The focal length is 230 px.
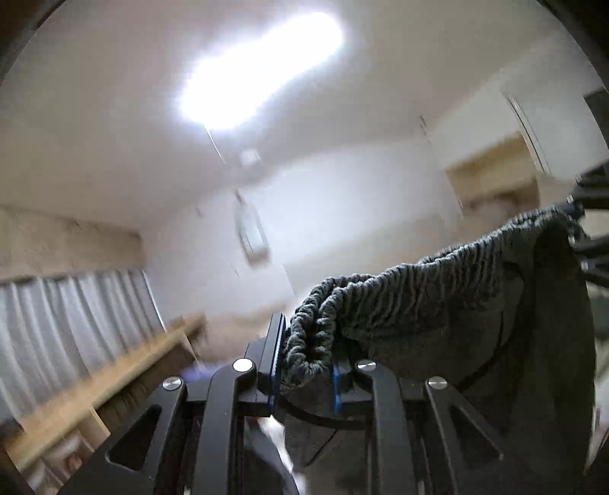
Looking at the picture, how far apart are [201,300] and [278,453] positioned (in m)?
1.08

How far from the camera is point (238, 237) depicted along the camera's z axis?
1.30m

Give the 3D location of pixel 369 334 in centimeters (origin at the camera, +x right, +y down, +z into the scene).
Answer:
(3.7, 4.0, 11.8)

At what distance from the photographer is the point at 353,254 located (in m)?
1.35

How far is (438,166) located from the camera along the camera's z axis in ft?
4.64

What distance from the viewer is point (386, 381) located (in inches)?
2.74

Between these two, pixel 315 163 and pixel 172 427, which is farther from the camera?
pixel 315 163

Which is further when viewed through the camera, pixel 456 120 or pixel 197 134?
pixel 456 120

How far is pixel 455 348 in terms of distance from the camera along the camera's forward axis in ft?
0.37

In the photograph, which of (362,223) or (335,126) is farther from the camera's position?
(362,223)

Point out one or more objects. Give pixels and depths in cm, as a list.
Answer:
- wooden shelf [125, 365]: 54.8 cm

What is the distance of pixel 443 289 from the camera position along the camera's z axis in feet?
0.41

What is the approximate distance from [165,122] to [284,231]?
0.87 m

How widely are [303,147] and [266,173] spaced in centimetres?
27.2

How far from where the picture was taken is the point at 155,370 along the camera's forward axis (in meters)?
0.64

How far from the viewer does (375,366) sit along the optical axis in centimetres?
7.9

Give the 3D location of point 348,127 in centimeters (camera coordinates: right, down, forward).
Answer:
(26.6, -76.3, 117.1)

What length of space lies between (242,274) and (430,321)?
1250mm
